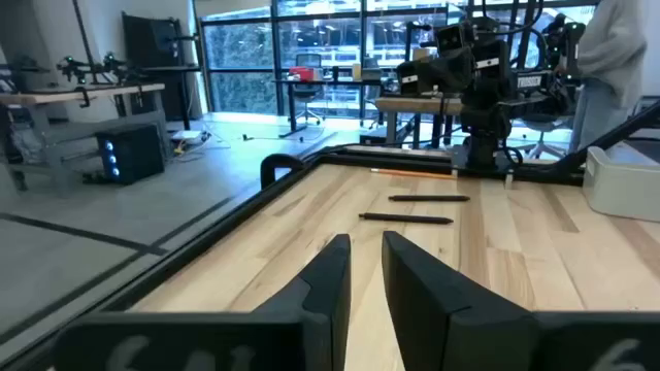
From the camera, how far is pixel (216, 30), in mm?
4739 mm.
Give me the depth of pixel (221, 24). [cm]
469.1 cm.
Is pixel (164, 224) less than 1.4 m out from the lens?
No.
